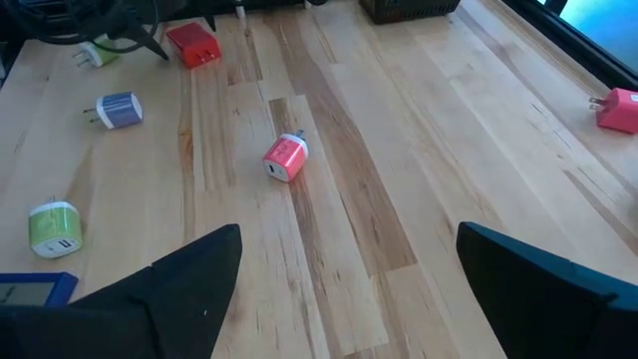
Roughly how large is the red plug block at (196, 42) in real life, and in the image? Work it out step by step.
Physical size ≈ 5.0 cm
Edges: (175, 51), (212, 36)
Size in pixels = sqrt((212 - 175)^2 + (51 - 36)^2) = 40 px
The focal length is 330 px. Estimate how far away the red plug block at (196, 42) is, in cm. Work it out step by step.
Depth = focal length * physical size / size in pixels = 330 * 5.0 / 40 = 41.2 cm
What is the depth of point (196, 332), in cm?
7.7
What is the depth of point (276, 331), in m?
0.234
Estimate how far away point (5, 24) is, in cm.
43.6
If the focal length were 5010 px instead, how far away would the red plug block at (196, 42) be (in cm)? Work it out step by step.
Depth = focal length * physical size / size in pixels = 5010 * 5.0 / 40 = 626.2 cm
